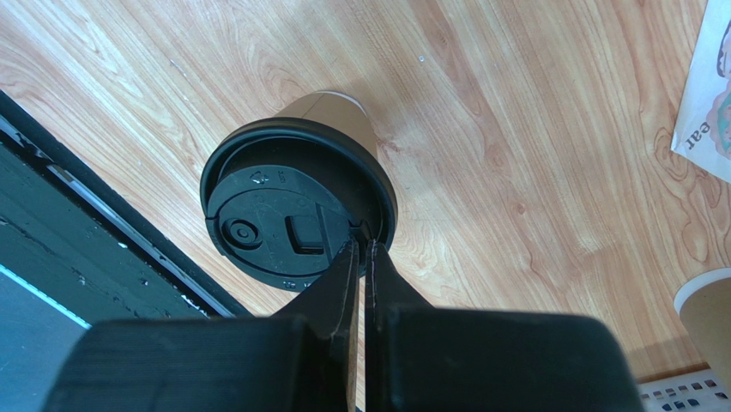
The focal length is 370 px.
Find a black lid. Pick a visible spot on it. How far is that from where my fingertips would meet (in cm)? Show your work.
Where the fingertips would meet: pixel (359, 247), depth ≈ 14.9 cm
Black lid: pixel (298, 193), depth ≈ 14.4 cm
Ahead = object depth - fingertip depth = 14.4 - 14.9 = -0.5 cm
Right of the fingertips ≈ -2.4 cm
Down from the fingertips ≈ -2.1 cm
Distance = sqrt(ahead^2 + right^2 + down^2) = sqrt((-0.5)^2 + (-2.4)^2 + (-2.1)^2) = 3.2 cm
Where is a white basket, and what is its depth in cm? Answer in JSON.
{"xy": [689, 392], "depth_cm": 33.4}
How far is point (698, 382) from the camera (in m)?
0.337
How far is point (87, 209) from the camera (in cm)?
30.8
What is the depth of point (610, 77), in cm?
22.1
